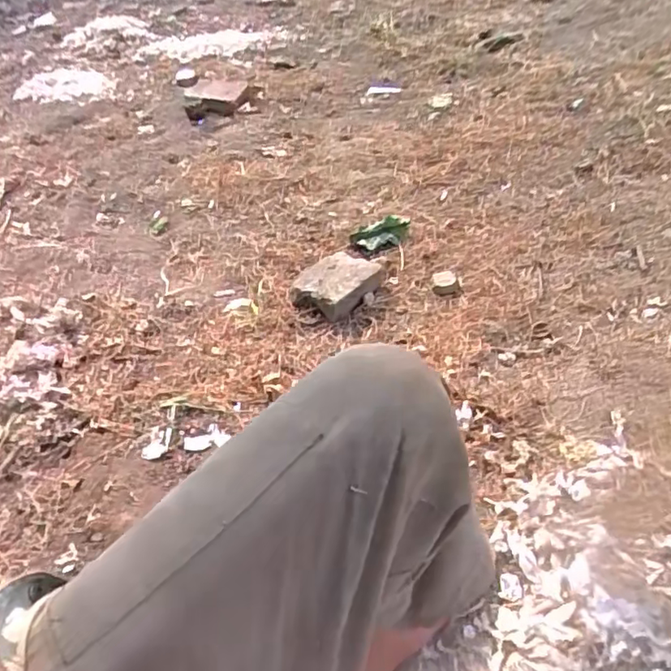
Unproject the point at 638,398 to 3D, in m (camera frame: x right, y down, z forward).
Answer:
(0.509, 0.107, 0.989)

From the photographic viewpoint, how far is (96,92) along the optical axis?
227.9 centimetres

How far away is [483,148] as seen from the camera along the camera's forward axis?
1677 mm

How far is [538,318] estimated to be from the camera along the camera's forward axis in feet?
3.790

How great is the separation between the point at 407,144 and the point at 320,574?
1.574m

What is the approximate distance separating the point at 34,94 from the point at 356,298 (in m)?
1.877

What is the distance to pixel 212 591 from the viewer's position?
30.4cm

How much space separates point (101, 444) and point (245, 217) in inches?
27.85

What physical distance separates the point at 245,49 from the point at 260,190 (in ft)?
4.005

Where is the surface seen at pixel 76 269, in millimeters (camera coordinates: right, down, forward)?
(-629, -160, 1385)

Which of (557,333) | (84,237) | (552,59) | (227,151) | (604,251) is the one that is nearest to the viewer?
(557,333)

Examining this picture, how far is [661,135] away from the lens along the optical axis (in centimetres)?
164.4

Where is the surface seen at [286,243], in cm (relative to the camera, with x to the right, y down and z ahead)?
(-11.7, -22.0, 138.9)

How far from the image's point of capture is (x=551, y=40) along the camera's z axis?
2.439 meters

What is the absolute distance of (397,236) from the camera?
1.369m

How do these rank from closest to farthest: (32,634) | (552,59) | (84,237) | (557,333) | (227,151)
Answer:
1. (32,634)
2. (557,333)
3. (84,237)
4. (227,151)
5. (552,59)

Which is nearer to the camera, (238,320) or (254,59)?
(238,320)

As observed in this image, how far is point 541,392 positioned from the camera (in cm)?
102.0

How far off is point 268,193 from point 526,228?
0.660 meters

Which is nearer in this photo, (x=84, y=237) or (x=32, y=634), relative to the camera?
(x=32, y=634)

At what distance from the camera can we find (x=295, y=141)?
5.720ft

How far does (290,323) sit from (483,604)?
2.090ft

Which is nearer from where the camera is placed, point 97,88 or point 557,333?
point 557,333
